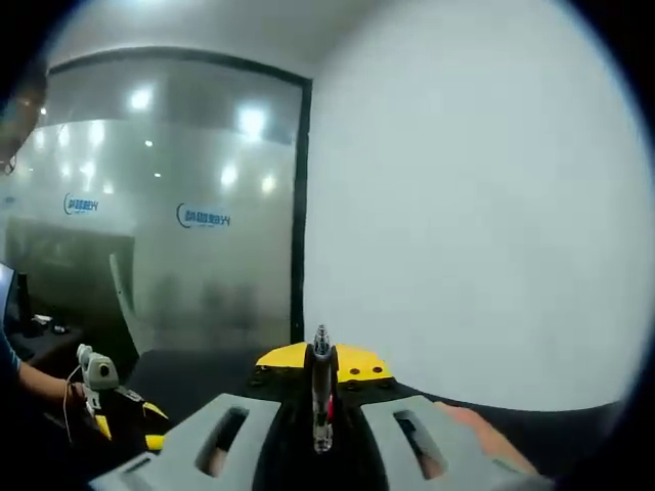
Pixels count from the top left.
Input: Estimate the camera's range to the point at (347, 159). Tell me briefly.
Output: Roughly 77.5 centimeters.
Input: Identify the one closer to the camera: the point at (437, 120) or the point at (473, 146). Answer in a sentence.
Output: The nearer one is the point at (473, 146).
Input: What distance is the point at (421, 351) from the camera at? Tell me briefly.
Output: Estimated at 45.1 centimeters.
